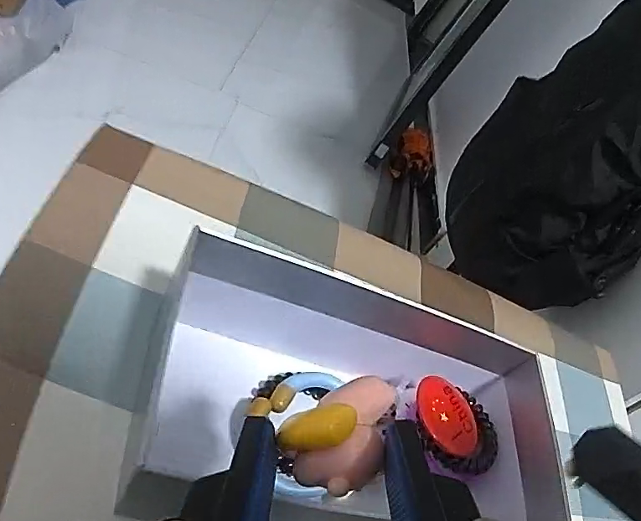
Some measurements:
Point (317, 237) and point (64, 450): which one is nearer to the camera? point (64, 450)
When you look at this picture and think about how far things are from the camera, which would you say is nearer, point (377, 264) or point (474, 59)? point (377, 264)
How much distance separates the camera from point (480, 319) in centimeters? 34.4
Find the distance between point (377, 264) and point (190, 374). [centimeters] 15.2
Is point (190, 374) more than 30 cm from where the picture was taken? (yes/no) No.
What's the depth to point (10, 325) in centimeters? 18.8
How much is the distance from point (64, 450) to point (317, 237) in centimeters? 19.4
